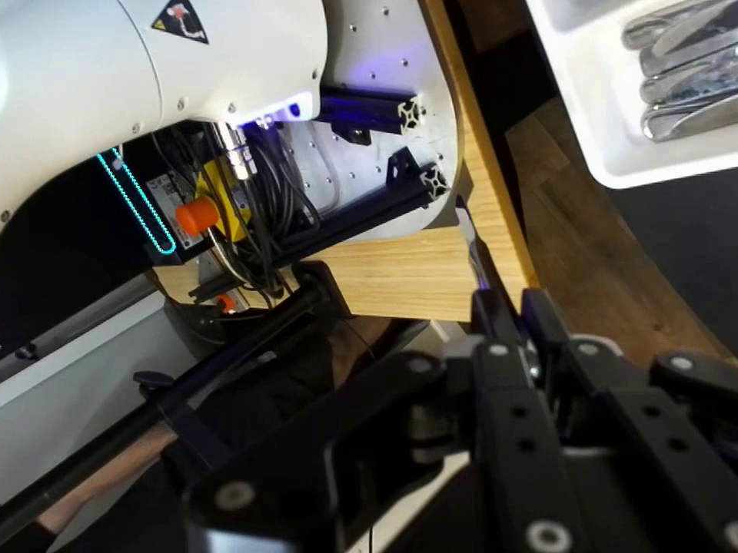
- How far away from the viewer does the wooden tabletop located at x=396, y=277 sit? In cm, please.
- Estimated at 61.7 cm.
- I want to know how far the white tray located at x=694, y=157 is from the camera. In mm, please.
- Roughly 306 mm.
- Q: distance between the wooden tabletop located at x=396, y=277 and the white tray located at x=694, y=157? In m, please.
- It's about 0.354 m.
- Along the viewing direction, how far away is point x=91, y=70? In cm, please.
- I'd estimate 35.6 cm.
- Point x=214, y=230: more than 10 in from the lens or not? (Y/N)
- Y
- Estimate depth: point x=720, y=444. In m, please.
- Roughly 0.105 m from the viewpoint.
